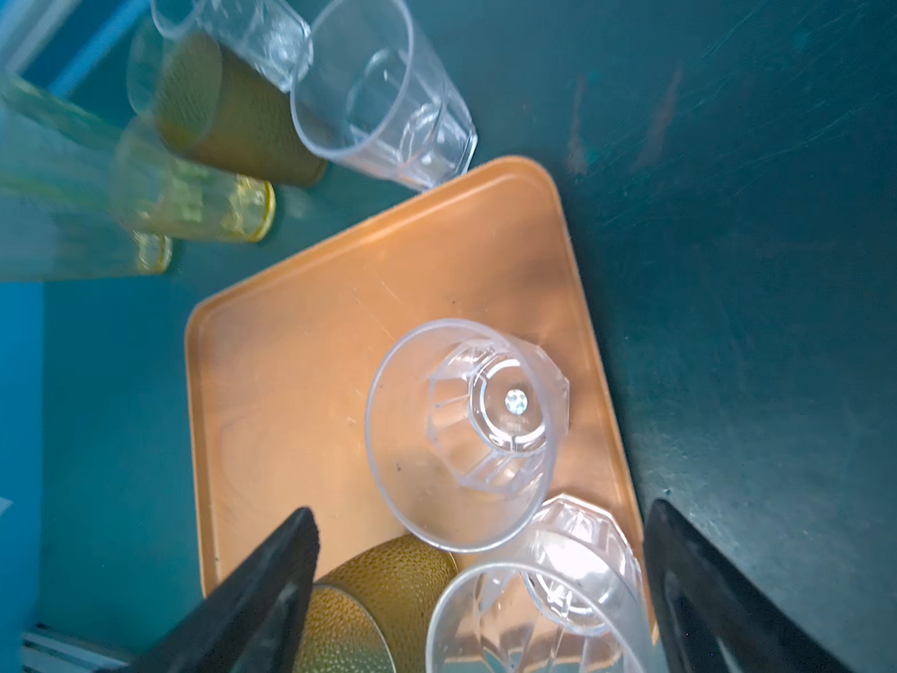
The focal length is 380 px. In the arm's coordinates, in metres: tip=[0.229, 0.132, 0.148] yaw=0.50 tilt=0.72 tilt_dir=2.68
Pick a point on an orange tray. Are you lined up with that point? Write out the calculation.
Orange tray: pixel (291, 337)
Spot straight below the gripper: (575, 427)
Error right in the picture: about -0.239 m
Error up in the picture: about 0.051 m
Picture right, in the arm's axes = (cos(yaw), sin(yaw)) = (cos(0.50), sin(0.50)) = (0.878, 0.479)
Picture up, in the arm's axes = (-sin(yaw), cos(yaw)) = (-0.479, 0.878)
Move = error right * picture right + error up * picture up = -0.239 * (0.878, 0.479) + 0.051 * (-0.479, 0.878) = (-0.234, -0.070) m
Target = tip + move = (0.229, 0.132) + (-0.234, -0.070) = (-0.005, 0.062) m
Distance to move = sqrt((-0.234)^2 + (-0.070)^2) = 0.244 m
Lined up (within 0.02 m)? 0.244 >= 0.02, so no
